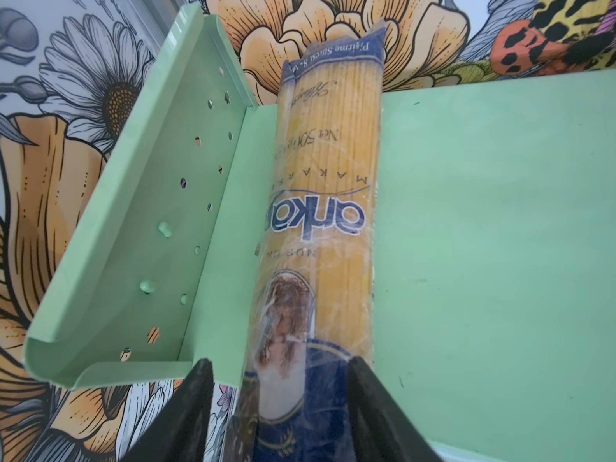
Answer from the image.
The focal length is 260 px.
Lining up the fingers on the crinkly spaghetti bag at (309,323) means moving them thirteen millimetres to the right and two millimetres up.
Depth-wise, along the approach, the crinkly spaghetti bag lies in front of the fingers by twenty-two millimetres.
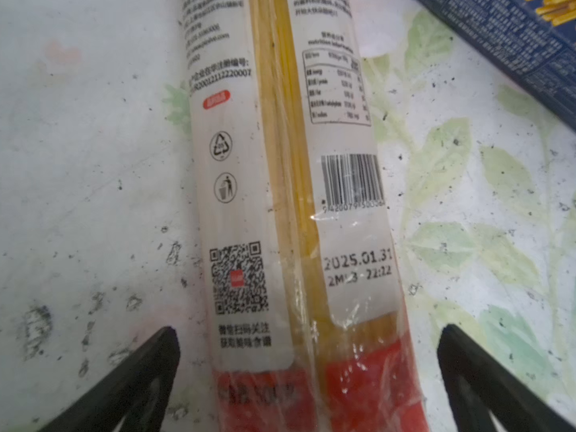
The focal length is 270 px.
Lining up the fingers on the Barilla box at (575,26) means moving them one hundred thirty-three millimetres to the right and ninety-six millimetres up.
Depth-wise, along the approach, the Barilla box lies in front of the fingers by eighty-eight millimetres.
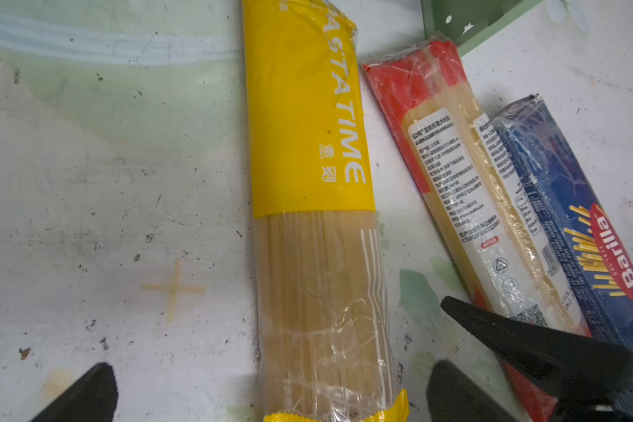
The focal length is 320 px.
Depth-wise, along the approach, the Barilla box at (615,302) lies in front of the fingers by one hundred thirty-three millimetres.
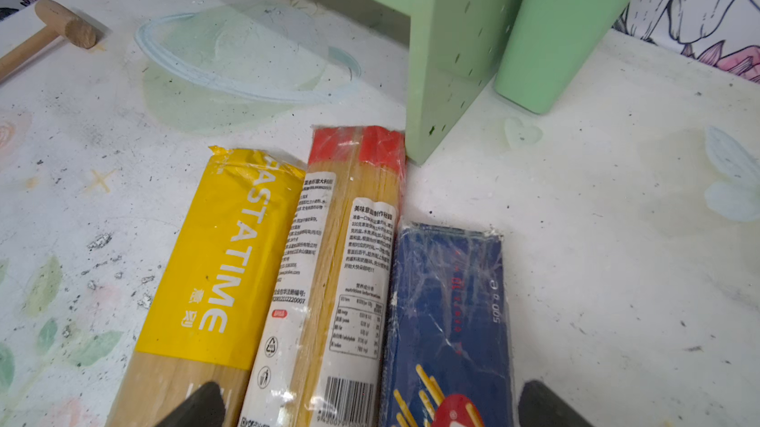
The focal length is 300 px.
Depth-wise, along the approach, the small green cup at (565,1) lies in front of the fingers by one hundred sixty-eight millimetres.
